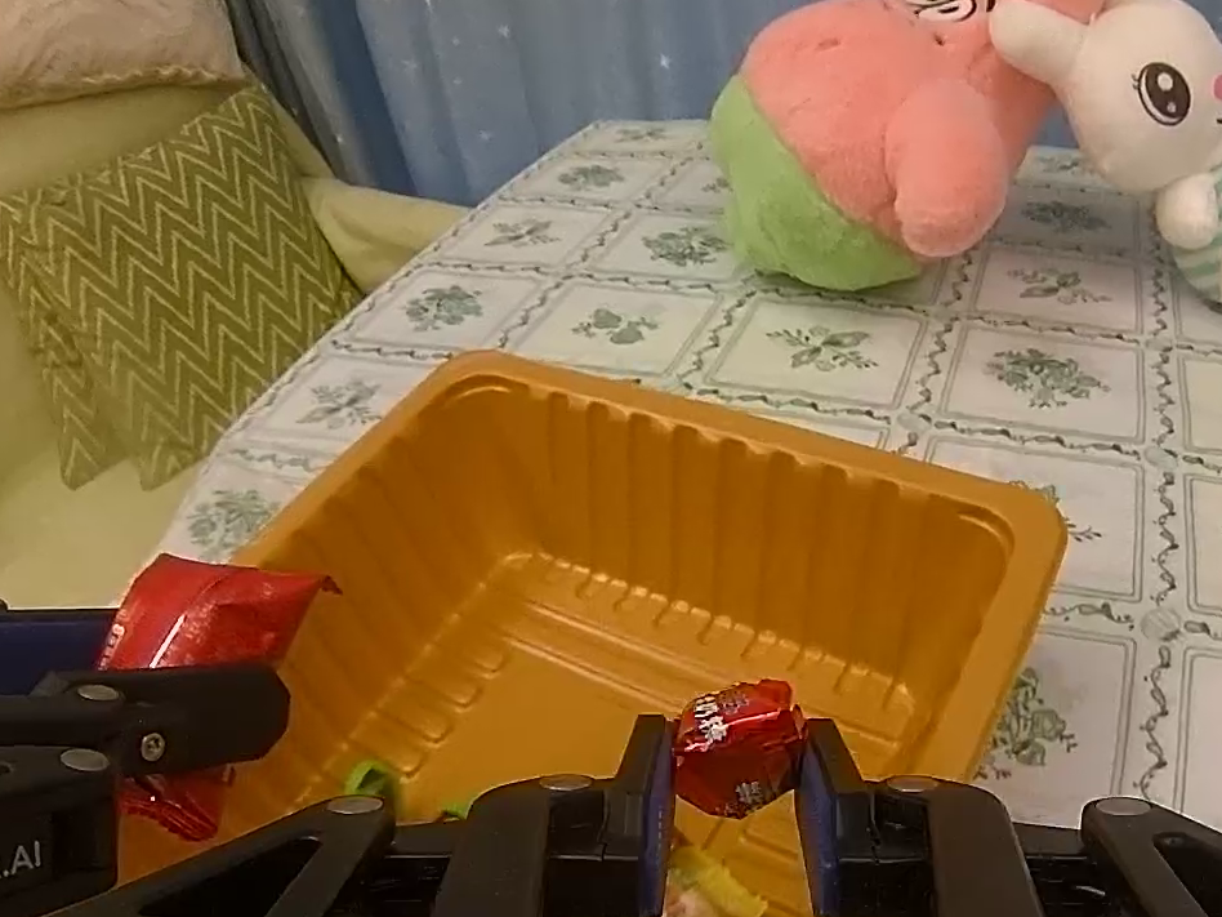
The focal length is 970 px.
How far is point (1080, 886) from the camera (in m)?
0.09
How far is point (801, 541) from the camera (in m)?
0.29
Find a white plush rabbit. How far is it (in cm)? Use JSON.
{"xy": [1155, 98], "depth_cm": 37.1}
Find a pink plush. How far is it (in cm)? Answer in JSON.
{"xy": [890, 92], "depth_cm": 38.5}
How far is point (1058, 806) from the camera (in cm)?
25.4
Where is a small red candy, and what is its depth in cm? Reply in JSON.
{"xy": [739, 738], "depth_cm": 13.1}
